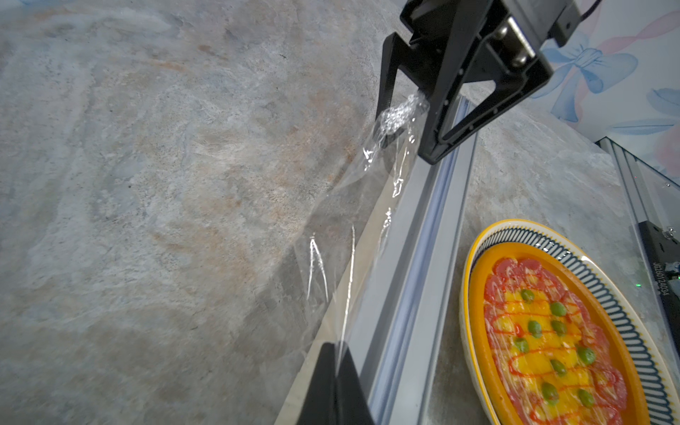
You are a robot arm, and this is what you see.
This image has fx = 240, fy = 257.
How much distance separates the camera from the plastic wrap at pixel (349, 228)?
205 millimetres
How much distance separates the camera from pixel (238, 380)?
138 millimetres
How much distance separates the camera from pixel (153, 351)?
132 millimetres
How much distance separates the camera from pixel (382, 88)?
197 millimetres
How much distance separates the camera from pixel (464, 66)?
132 millimetres
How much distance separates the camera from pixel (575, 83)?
455 millimetres
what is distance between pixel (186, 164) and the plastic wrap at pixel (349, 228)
137 millimetres
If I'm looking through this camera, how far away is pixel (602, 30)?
397 millimetres
